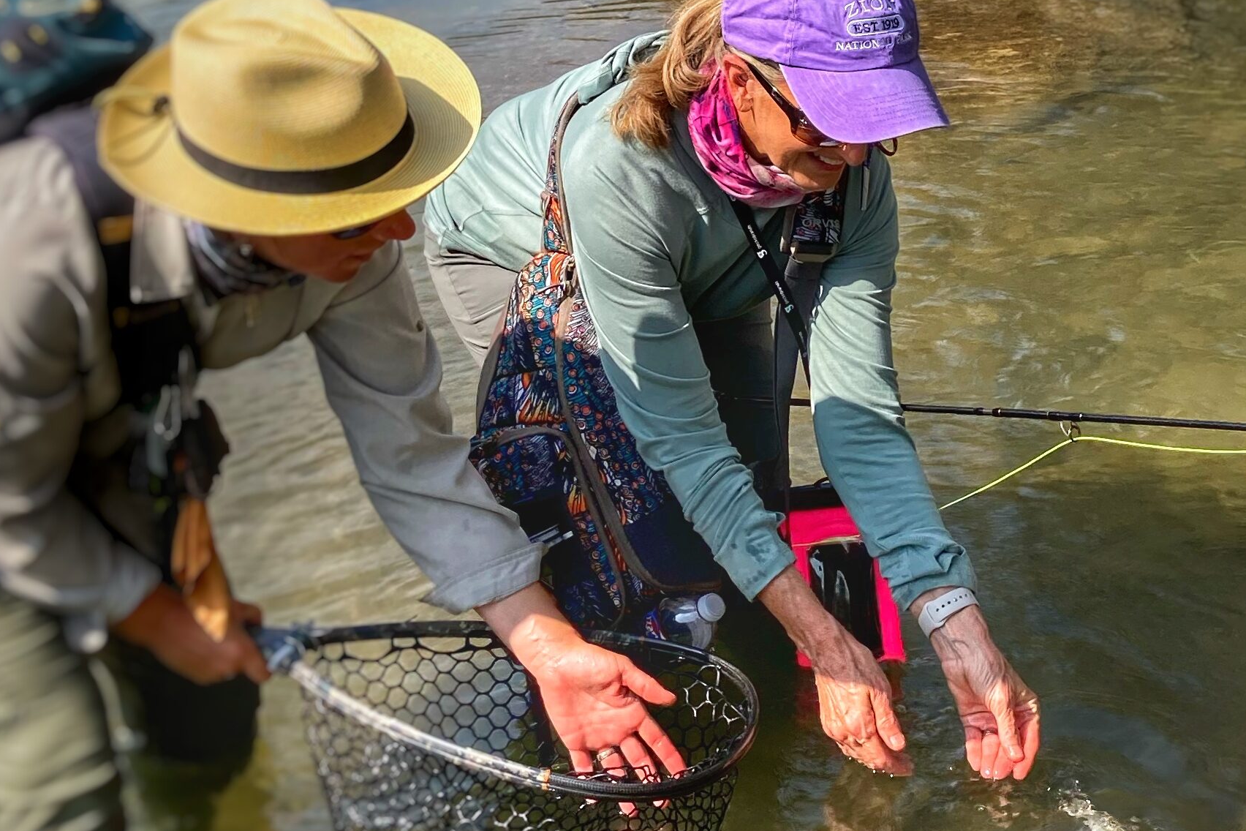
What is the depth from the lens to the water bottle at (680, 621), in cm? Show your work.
Edge pixels: (646, 616), (723, 615)
True span across the view ≈ 14.1 cm
Span in pixels = √((723 - 646)² + (616 - 615)²) = 77 px
Focal length ≈ 1370 px
Distance = focal length × true span / span in pixels = 1370 × 14.1 / 77 = 250.9 cm
